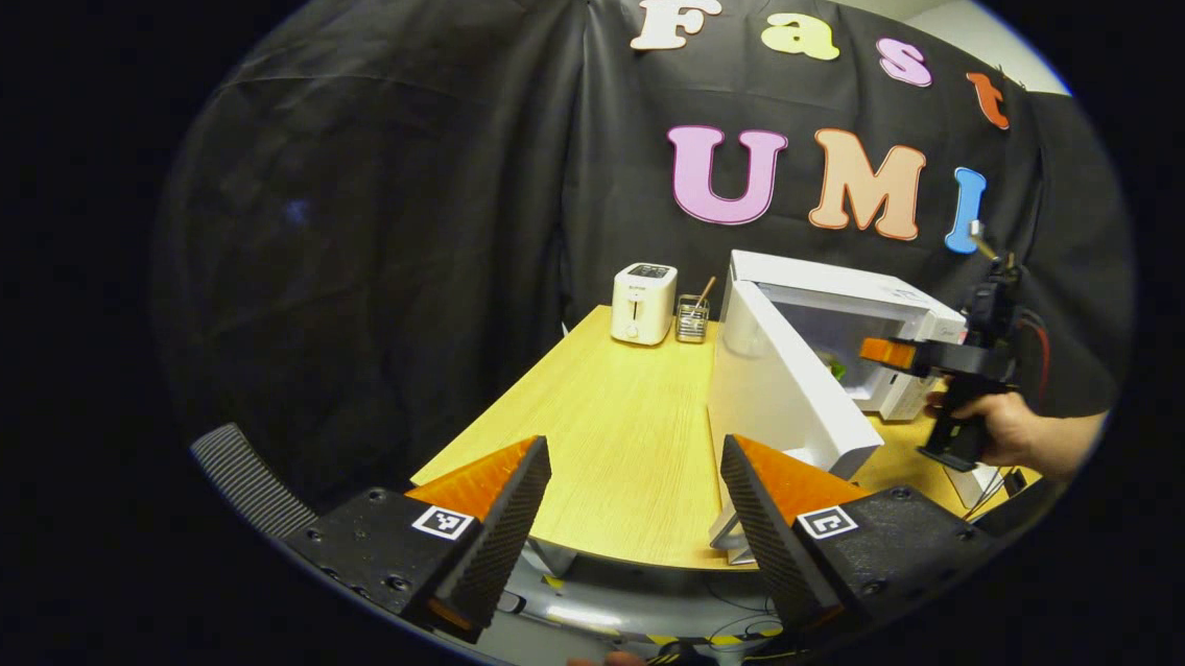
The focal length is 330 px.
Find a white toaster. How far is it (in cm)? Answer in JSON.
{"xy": [643, 304], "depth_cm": 67.8}
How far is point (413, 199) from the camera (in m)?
0.467
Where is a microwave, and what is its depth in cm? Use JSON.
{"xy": [857, 306], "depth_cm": 41.1}
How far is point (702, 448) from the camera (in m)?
0.411
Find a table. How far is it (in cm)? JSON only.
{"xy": [617, 415], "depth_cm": 46.8}
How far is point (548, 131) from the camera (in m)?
0.739
